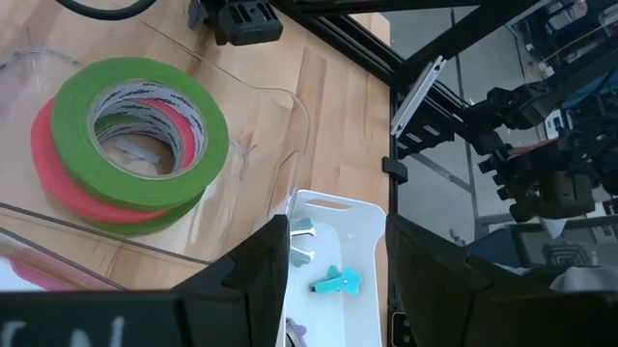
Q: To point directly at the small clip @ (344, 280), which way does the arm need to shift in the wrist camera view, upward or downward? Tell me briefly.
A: Looks like down.
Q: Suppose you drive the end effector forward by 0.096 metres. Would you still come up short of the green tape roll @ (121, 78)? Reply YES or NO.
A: YES
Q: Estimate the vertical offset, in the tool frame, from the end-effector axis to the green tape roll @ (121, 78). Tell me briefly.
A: Jog 0.045 metres up.
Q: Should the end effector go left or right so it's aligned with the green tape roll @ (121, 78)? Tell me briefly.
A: Left, that's it.
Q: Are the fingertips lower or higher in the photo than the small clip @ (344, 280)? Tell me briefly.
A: In the photo, the fingertips appear higher than the small clip @ (344, 280).
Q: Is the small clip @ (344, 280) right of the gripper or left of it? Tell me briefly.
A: I'm going with right.
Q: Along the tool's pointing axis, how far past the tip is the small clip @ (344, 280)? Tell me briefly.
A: The small clip @ (344, 280): 0.196 metres.
